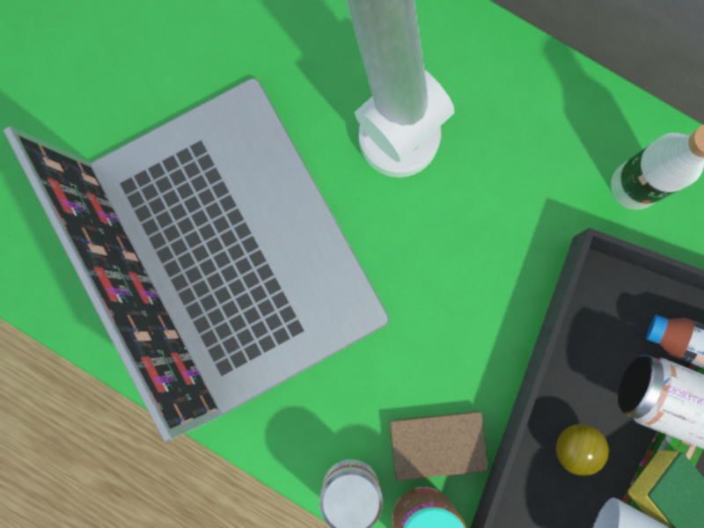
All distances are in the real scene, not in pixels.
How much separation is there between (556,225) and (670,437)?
27.8 cm

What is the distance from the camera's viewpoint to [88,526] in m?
1.847

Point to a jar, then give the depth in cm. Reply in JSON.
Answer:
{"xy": [664, 398], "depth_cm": 95.1}

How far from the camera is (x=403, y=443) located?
104.7 centimetres

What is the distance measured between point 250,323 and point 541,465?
38.2 centimetres

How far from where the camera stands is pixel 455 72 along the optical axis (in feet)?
3.679

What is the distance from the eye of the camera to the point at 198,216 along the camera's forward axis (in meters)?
1.088

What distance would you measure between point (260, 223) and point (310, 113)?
150mm

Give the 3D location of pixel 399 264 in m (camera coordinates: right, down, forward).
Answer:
(0.057, 0.001, 1.095)

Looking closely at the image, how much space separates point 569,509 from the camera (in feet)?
3.481

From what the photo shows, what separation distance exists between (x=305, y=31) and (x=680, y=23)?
1.585 ft

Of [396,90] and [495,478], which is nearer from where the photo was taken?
[396,90]

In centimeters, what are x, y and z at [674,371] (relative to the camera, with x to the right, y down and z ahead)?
(34.3, 11.5, 96.4)

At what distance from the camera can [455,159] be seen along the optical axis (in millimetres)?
1109

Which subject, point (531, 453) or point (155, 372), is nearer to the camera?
point (155, 372)

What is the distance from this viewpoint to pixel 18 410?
1872 millimetres

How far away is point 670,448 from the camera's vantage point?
40.73 inches

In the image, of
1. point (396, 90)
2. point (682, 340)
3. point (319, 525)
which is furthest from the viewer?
point (319, 525)

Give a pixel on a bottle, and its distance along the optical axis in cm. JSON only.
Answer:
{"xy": [679, 338], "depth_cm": 101.2}
